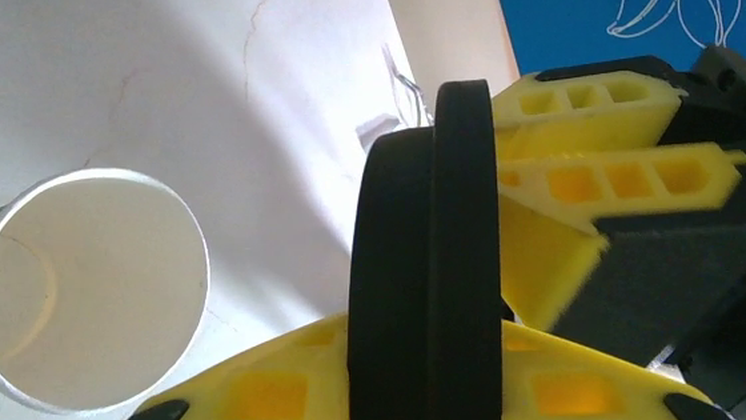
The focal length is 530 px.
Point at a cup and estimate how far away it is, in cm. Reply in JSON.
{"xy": [100, 256], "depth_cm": 23.1}
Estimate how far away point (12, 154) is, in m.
0.267
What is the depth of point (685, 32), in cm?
63.1
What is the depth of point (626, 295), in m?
0.111
